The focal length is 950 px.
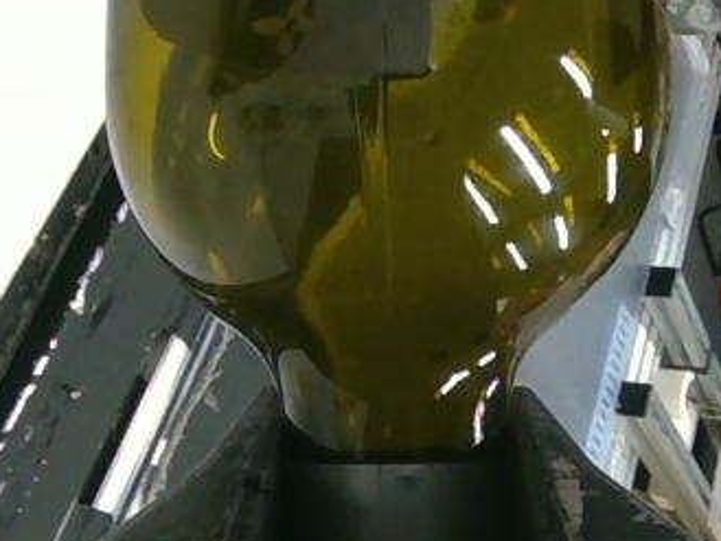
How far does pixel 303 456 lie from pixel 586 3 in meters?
0.06

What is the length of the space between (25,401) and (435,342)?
0.24 m

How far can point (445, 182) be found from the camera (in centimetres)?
10.1

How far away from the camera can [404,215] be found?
0.10 metres

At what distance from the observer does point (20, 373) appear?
1.034ft

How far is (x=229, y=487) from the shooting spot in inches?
3.92

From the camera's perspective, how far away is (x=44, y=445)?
0.32 m

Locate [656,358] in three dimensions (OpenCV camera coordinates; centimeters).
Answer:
(27.1, 8.0, 85.3)

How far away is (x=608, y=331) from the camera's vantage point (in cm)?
74.8

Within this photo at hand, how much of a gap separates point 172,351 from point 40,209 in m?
0.08

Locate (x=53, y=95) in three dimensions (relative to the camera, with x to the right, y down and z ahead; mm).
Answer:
(-102, -58, 322)

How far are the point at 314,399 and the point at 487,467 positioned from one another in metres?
0.02

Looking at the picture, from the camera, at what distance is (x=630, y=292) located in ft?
2.58

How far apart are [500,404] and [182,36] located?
0.06m

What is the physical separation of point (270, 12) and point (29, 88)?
23.8cm

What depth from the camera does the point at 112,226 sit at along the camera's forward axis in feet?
1.13

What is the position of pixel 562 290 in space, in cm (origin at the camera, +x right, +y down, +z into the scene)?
(2.4, 0.2, 11.1)

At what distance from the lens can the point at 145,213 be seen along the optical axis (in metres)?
0.12
